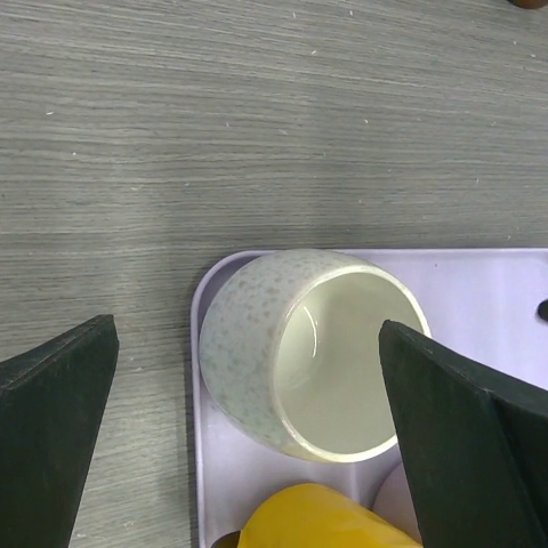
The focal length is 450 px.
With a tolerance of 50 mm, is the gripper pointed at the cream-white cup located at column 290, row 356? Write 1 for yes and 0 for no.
0
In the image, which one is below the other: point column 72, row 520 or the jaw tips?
point column 72, row 520
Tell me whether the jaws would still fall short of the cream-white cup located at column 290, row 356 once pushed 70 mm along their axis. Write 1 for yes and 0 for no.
0
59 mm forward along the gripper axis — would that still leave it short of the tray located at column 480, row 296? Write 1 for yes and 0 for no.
1
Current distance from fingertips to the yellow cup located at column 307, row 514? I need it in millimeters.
approx. 128 mm
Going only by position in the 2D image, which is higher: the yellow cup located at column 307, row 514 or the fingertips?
the fingertips
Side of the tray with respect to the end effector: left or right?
right
